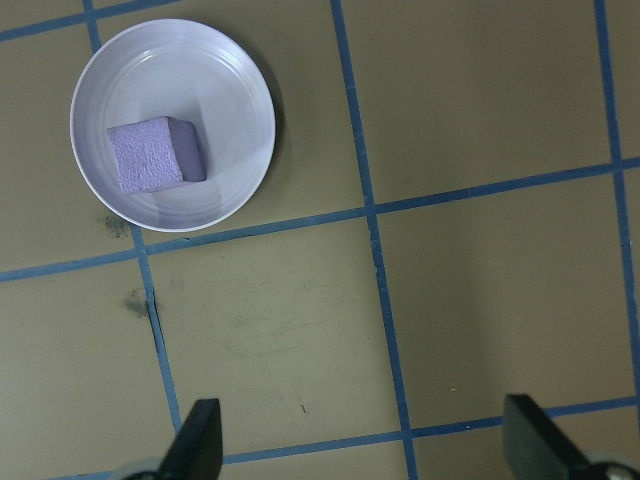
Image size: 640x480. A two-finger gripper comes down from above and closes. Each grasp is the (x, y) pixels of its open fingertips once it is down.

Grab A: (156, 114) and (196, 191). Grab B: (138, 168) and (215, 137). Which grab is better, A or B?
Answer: A

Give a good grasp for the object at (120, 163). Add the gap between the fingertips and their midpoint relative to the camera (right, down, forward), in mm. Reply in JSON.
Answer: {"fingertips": [[159, 200], [167, 111]], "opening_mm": 82, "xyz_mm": [-151, -75, 429]}

